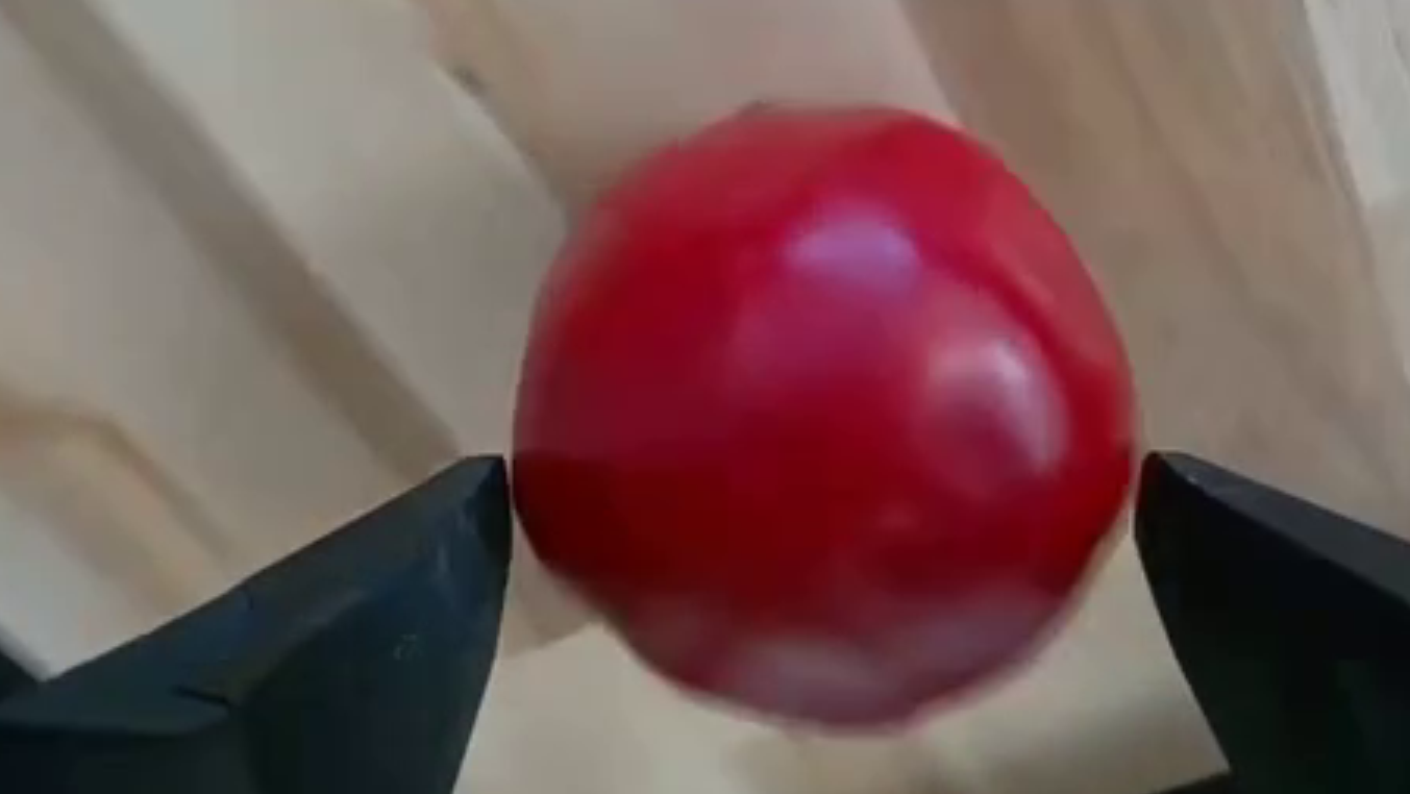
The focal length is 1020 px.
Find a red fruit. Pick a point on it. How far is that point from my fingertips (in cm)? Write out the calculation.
Where the fingertips would meet: at (846, 498), depth ~ 10.9 cm
Red fruit: at (823, 417), depth ~ 9.1 cm
Ahead = object depth - fingertip depth = 9.1 - 10.9 = -1.8 cm
Right of the fingertips ~ -0.4 cm
Down from the fingertips ~ -1.0 cm
Straight-line distance = sqrt(ahead**2 + right**2 + down**2) = sqrt((-1.8)**2 + (-0.4)**2 + (-1.0)**2) = 2.1 cm
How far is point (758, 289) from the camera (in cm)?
9.2
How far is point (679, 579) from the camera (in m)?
0.096
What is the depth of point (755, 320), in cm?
9.2
